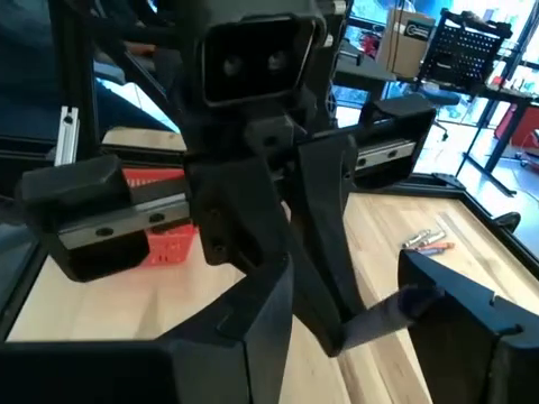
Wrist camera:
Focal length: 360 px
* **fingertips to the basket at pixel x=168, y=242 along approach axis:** 11.6 inches
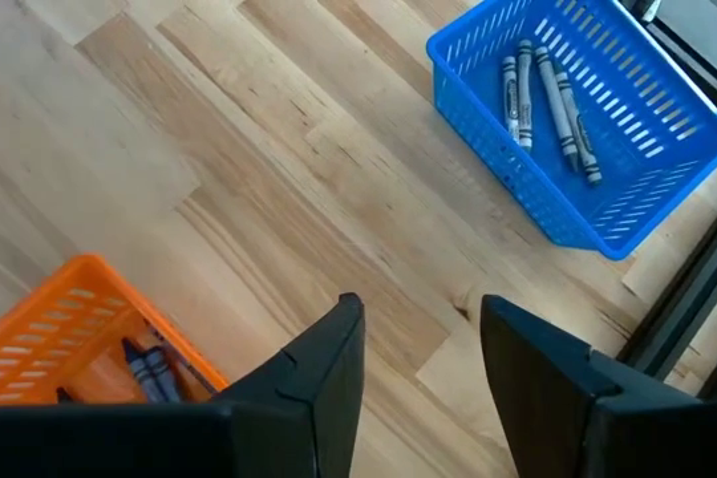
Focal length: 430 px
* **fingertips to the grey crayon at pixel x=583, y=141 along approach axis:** 7.5 inches
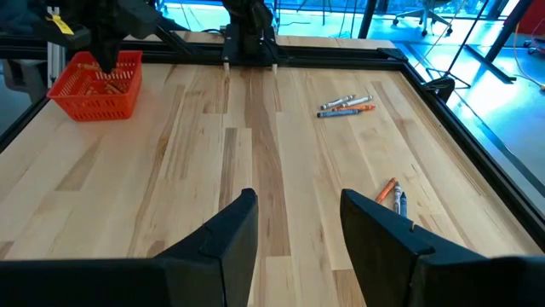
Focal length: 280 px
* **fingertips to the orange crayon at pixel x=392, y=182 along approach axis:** 10.5 inches
